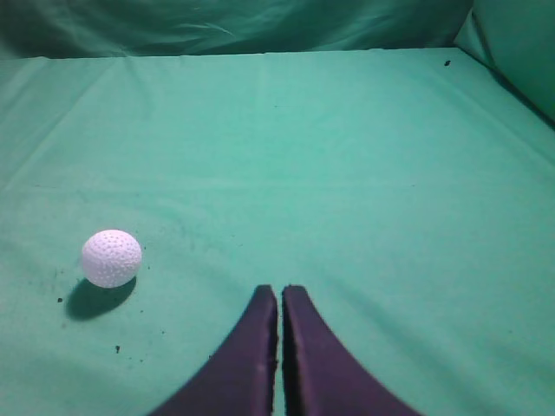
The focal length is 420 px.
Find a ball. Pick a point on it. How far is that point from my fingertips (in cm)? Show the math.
Where the fingertips would meet: pixel (275, 281), depth ≈ 12.1 cm
Ball: pixel (113, 255), depth ≈ 26.5 cm
Forward = object depth − fingertip depth = 26.5 − 12.1 = 14.4 cm
Right of the fingertips ≈ -10.2 cm
Down from the fingertips ≈ 1.4 cm
Straight-line distance = √(forward² + right² + down²) = √(14.4² + (-10.2)² + 1.4²) = 17.7 cm
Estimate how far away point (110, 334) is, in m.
0.26
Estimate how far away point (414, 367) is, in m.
0.23
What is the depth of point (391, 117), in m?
0.41
